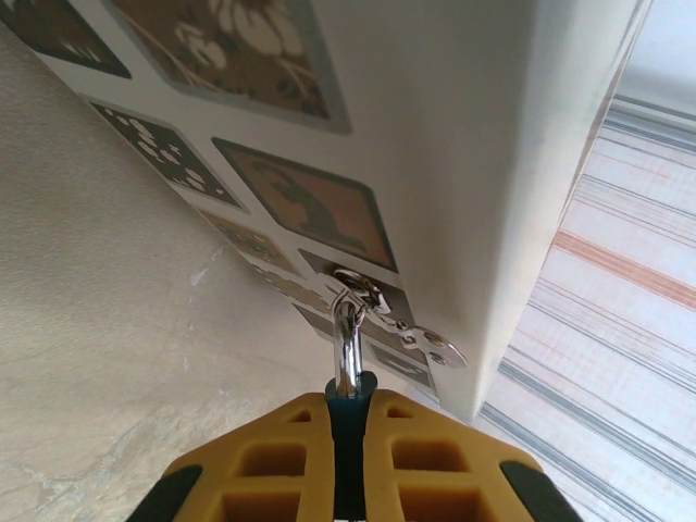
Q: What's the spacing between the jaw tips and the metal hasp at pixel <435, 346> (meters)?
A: roughly 0.026m
